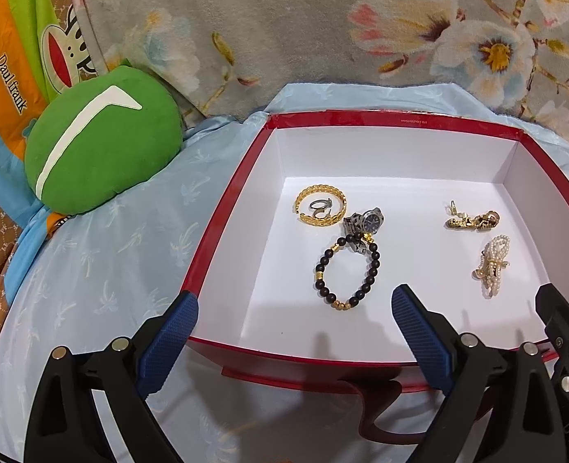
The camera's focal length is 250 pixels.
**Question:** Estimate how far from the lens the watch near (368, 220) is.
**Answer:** Approximately 23.8cm

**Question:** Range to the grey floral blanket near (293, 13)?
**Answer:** Approximately 28.0cm

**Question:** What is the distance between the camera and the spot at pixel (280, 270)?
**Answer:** Approximately 23.3cm

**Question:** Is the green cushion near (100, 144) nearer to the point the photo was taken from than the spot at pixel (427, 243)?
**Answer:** No

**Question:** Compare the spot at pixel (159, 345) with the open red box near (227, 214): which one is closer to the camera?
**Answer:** The spot at pixel (159, 345)

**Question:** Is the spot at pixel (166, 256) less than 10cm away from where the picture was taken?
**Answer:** No

